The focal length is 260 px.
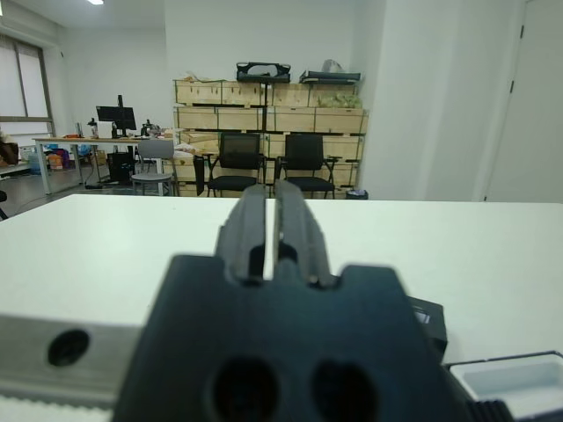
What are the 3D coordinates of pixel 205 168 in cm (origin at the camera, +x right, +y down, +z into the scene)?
(-61.9, -43.7, 255.2)

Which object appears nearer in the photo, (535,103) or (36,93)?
(535,103)

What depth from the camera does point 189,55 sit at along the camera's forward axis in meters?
2.840

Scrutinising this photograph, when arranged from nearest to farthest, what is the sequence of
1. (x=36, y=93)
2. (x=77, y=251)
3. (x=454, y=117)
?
(x=77, y=251) → (x=454, y=117) → (x=36, y=93)

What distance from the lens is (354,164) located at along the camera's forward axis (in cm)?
264.4

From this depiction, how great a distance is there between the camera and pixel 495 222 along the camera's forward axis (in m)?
0.527

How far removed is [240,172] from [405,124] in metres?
1.584

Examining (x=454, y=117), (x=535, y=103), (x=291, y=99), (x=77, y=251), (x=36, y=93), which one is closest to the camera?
(x=77, y=251)

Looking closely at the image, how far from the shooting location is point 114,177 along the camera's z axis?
3.283m

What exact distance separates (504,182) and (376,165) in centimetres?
97.9

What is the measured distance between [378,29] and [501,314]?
8.526ft

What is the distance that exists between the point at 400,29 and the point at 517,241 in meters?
2.336

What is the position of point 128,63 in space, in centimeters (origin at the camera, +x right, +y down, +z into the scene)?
(-204.6, -218.9, 378.3)

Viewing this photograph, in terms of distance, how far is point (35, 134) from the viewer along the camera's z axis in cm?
406.8

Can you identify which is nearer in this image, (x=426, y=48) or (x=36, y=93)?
(x=426, y=48)

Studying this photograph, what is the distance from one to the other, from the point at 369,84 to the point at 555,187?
1576mm

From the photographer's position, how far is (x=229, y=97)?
266.5cm

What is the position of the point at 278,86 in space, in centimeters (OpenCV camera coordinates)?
(10.2, -128.2, 263.3)

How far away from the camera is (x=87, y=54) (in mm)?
3773

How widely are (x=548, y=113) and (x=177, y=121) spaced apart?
3.080m

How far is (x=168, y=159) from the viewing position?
8.565ft

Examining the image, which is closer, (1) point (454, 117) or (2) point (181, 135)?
(1) point (454, 117)

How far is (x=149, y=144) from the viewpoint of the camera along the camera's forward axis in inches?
99.49
